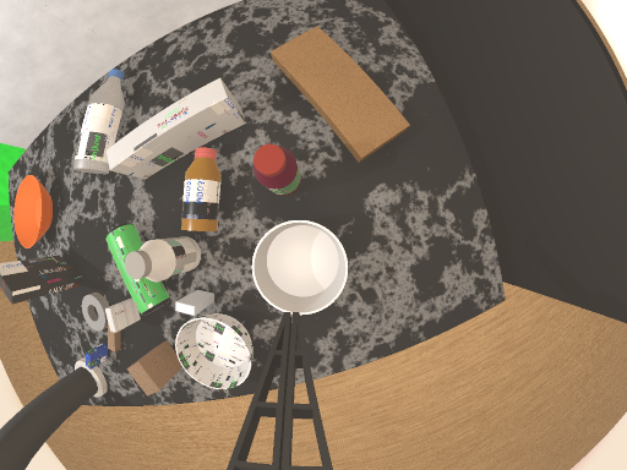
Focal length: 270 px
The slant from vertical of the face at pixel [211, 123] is 0 degrees.
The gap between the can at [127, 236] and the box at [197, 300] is 0.04 meters.
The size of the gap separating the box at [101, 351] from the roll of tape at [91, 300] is 0.03 meters.
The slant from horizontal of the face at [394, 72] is 0 degrees.
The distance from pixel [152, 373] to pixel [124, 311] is 0.11 meters.
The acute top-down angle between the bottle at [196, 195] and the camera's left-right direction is 87 degrees.
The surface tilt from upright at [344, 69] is 90 degrees.
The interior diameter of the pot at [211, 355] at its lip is 0.11 meters.
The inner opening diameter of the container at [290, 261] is 0.10 meters.
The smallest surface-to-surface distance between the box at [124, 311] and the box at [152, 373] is 0.05 meters.
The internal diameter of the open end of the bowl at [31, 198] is 0.15 meters.
